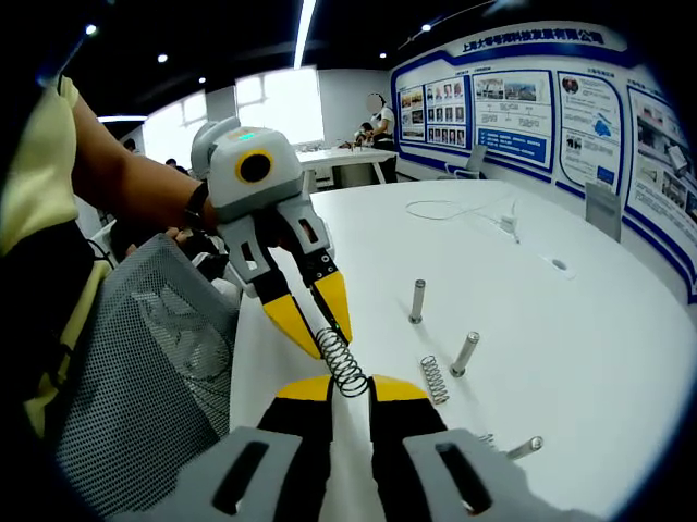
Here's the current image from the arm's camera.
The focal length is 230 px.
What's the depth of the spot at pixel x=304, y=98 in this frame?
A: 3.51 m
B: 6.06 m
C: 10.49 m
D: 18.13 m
A: 3.51 m
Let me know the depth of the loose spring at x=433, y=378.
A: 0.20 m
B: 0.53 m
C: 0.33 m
A: 0.20 m
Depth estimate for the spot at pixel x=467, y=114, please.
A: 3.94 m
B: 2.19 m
B: 2.19 m
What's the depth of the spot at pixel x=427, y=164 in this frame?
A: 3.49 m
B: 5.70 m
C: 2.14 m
A: 3.49 m
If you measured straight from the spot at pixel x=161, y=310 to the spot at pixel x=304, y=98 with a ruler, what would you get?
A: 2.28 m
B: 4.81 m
B: 4.81 m
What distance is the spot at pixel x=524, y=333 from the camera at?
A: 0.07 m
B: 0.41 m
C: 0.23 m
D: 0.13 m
C: 0.23 m
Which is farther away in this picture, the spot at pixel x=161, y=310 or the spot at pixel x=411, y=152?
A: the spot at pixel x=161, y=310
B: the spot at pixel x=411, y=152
B: the spot at pixel x=411, y=152
